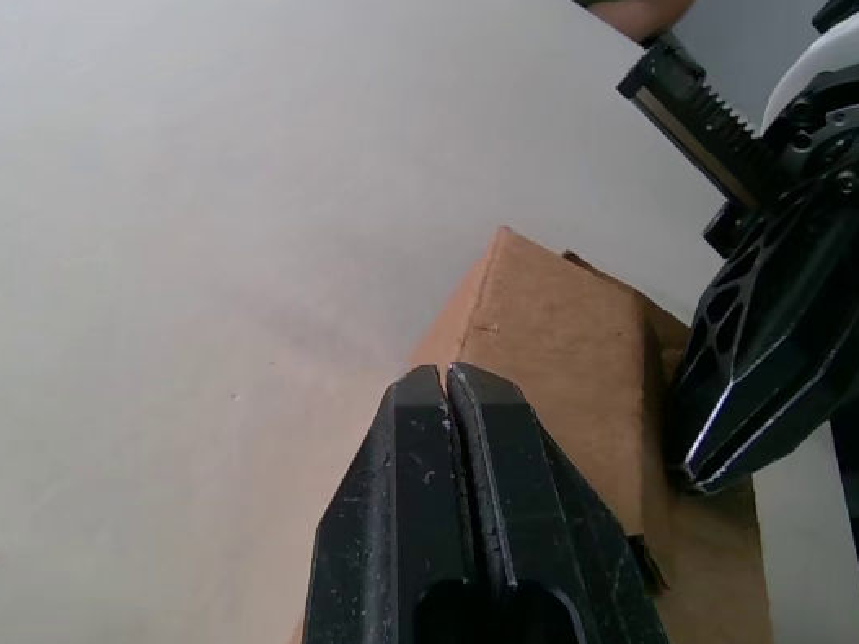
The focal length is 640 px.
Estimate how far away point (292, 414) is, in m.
0.17
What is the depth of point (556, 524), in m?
0.06
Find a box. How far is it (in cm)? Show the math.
Position in the image: (590, 351)
Edge pixels: (481, 261), (769, 617)
Span in pixels = √((769 - 481)² + (617 - 261)²) = 458 px
Physical span ≈ 8.1 cm
Depth = focal length · physical span / span in pixels = 640 · 8.1 / 458 = 11.3 cm
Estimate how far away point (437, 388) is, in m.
0.09
